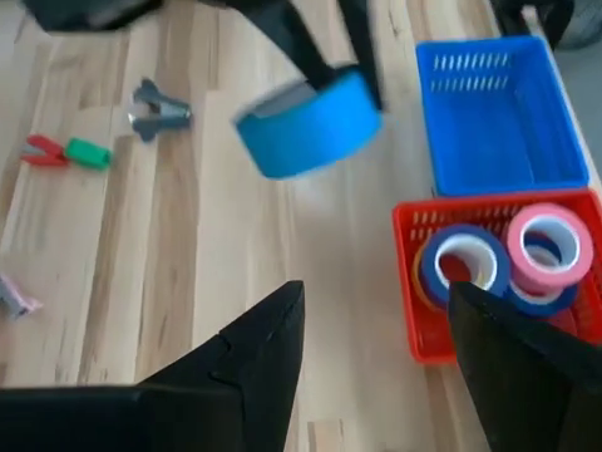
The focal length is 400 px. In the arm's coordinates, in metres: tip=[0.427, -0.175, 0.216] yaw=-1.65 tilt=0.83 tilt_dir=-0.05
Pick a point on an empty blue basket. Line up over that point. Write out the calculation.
Empty blue basket: at (502, 112)
Spot straight below the gripper: (368, 381)
Offset right in the picture ≈ 0.137 m
Offset up in the picture ≈ 0.244 m
Picture right, in the arm's axes = (cos(yaw), sin(yaw)) = (cos(-1.65), sin(-1.65)) = (-0.079, -0.997)
Picture up, in the arm's axes = (-sin(yaw), cos(yaw)) = (0.997, -0.079)
Move = offset right × picture right + offset up × picture up = 0.137 × (-0.079, -0.997) + 0.244 × (0.997, -0.079) = (0.232, -0.156) m
Target = tip + move = (0.427, -0.175) + (0.232, -0.156) = (0.659, -0.331) m
Length of the move = √(0.232² + (-0.156)²) = 0.280 m
Lined up to begin with (within 0.02 m)? 0.280 ≥ 0.02, so no
